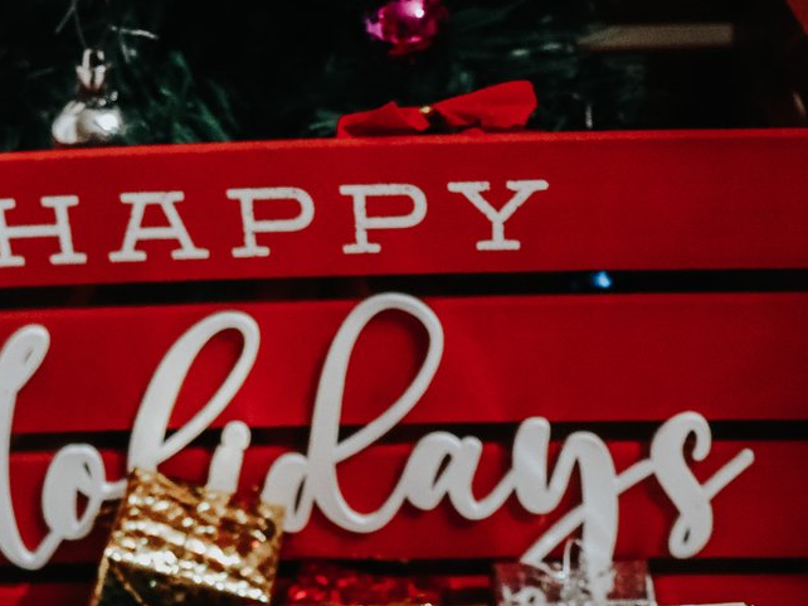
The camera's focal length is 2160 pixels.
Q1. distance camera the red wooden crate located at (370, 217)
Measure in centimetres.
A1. 75.2cm

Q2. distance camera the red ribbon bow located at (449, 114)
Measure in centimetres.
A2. 76.7cm

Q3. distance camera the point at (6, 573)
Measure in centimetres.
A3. 84.6cm

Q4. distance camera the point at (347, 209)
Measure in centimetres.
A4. 75.0cm

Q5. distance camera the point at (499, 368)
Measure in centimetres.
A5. 78.1cm

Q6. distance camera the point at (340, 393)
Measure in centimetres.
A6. 78.6cm

